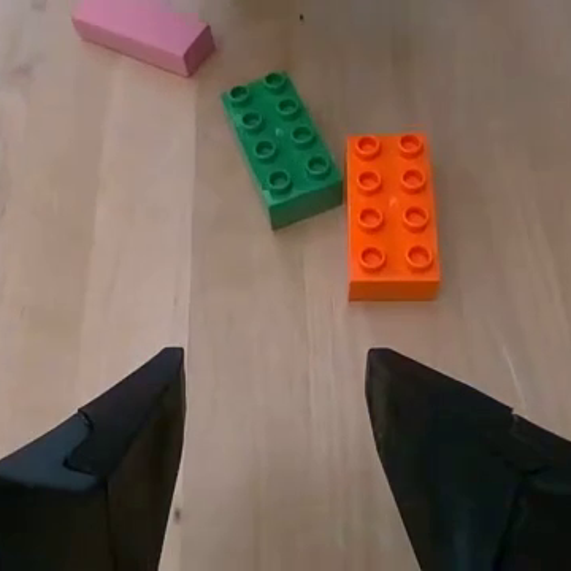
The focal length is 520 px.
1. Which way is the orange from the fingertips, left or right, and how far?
Close to 2.0 inches right.
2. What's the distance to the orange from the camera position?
Close to 7.5 inches.
